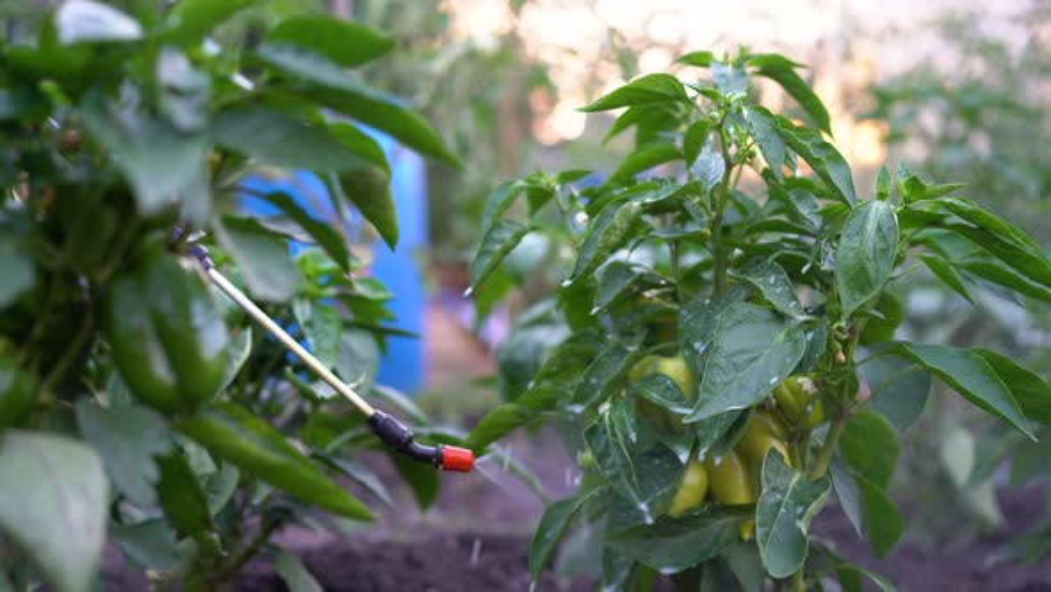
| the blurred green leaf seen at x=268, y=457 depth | 0.850 m |
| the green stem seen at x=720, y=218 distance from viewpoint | 1.059 m |
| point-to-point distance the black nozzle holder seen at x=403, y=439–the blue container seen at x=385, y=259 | 1.677 m |
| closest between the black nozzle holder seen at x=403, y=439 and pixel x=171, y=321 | pixel x=171, y=321 |
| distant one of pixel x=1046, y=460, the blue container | the blue container |
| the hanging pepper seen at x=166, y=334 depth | 0.808 m |
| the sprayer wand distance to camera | 0.961 m |
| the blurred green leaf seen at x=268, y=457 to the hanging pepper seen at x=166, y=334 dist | 0.095 m |
